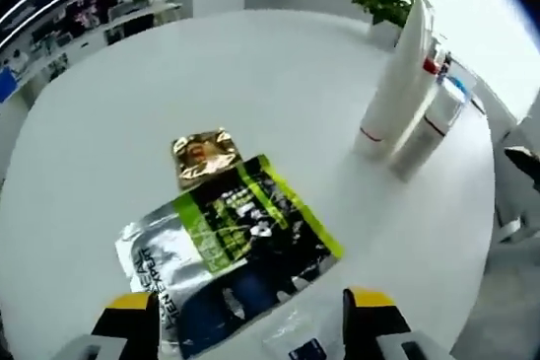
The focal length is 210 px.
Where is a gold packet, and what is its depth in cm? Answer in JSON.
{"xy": [203, 155], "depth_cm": 19.9}
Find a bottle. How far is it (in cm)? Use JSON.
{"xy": [407, 167], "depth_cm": 16.9}
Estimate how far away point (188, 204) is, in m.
0.171
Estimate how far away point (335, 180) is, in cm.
18.7
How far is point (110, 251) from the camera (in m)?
0.152
